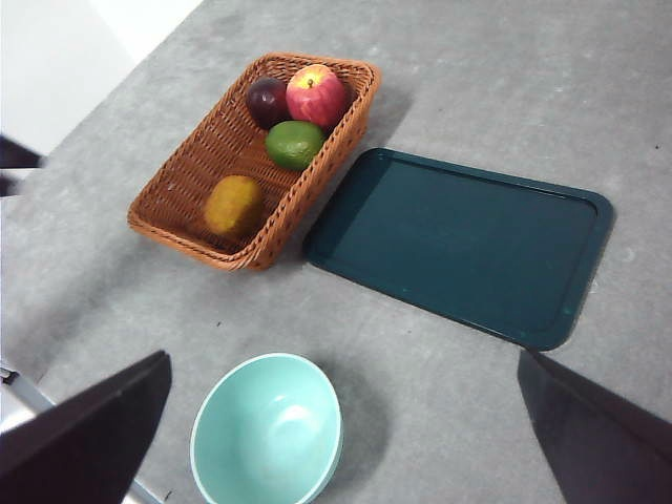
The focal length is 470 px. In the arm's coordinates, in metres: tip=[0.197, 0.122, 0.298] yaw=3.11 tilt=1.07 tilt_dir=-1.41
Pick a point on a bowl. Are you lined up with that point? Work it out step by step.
Bowl: at (269, 433)
Going straight down, the gripper lands: below the picture
Error right in the picture ≈ -0.153 m
Error up in the picture ≈ 0.073 m
Picture right, in the arm's axes = (cos(yaw), sin(yaw)) = (cos(3.11), sin(3.11)) = (-1.000, 0.032)
Picture up, in the arm's axes = (-sin(yaw), cos(yaw)) = (-0.032, -1.000)
Move = error right * picture right + error up * picture up = -0.153 * (-1.000, 0.032) + 0.073 * (-0.032, -1.000) = (0.151, -0.078) m
New position = tip + move = (0.197, 0.122) + (0.151, -0.078) = (0.348, 0.044) m
Length of the move = sqrt(0.151^2 + (-0.078)^2) = 0.170 m
Lined up (within 0.02 m)? 0.170 >= 0.02, so no
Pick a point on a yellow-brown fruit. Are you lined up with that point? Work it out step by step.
Yellow-brown fruit: at (232, 205)
Going straight down, the gripper lands: below the picture
Error right in the picture ≈ -0.191 m
Error up in the picture ≈ 0.292 m
Picture right, in the arm's axes = (cos(yaw), sin(yaw)) = (cos(3.11), sin(3.11)) = (-1.000, 0.032)
Picture up, in the arm's axes = (-sin(yaw), cos(yaw)) = (-0.032, -1.000)
Move = error right * picture right + error up * picture up = -0.191 * (-1.000, 0.032) + 0.292 * (-0.032, -1.000) = (0.182, -0.298) m
New position = tip + move = (0.197, 0.122) + (0.182, -0.298) = (0.379, -0.176) m
Length of the move = sqrt(0.182^2 + (-0.298)^2) = 0.349 m
Lined up (within 0.02 m)? 0.349 >= 0.02, so no
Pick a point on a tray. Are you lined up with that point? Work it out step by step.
Tray: at (462, 245)
Going straight down, the gripper lands: below the picture
Error right in the picture ≈ 0.031 m
Error up in the picture ≈ 0.228 m
Picture right, in the arm's axes = (cos(yaw), sin(yaw)) = (cos(3.11), sin(3.11)) = (-1.000, 0.032)
Picture up, in the arm's axes = (-sin(yaw), cos(yaw)) = (-0.032, -1.000)
Move = error right * picture right + error up * picture up = 0.031 * (-1.000, 0.032) + 0.228 * (-0.032, -1.000) = (-0.038, -0.227) m
New position = tip + move = (0.197, 0.122) + (-0.038, -0.227) = (0.159, -0.105) m
Length of the move = sqrt((-0.038)^2 + (-0.227)^2) = 0.230 m
Lined up (within 0.02 m)? 0.230 >= 0.02, so no
